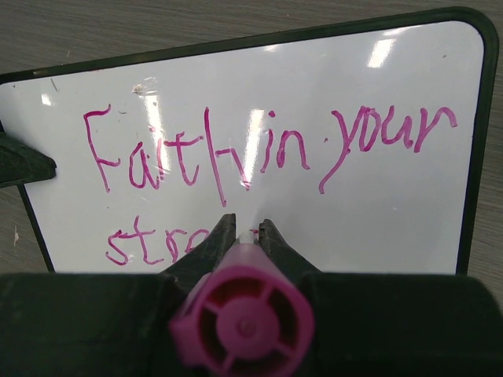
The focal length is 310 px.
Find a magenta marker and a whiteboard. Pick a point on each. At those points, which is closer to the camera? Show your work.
Magenta marker: pixel (252, 316), depth ≈ 4.8 cm
Whiteboard: pixel (331, 135), depth ≈ 16.3 cm
Depths: 4.8 < 16.3
Closer to the camera: magenta marker
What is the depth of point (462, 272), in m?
0.172
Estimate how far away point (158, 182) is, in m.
0.198
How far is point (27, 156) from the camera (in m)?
0.203
